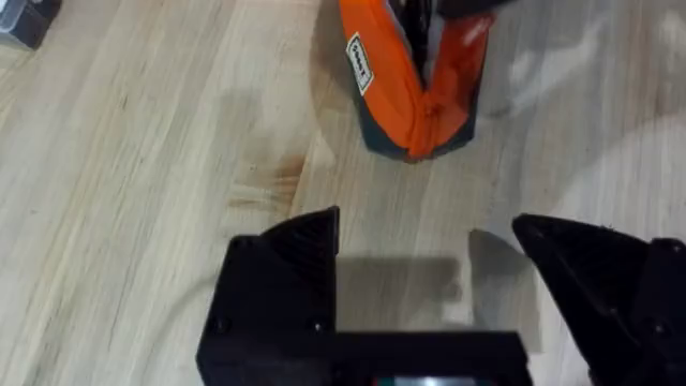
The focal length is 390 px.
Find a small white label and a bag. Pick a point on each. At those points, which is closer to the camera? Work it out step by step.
Small white label: at (356, 52), depth ≈ 25.9 cm
Bag: at (440, 80), depth ≈ 22.0 cm
Depths: 22.0 < 25.9
Closer to the camera: bag
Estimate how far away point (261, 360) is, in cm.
10.9
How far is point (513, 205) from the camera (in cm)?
28.2
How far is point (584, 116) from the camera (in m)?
0.30
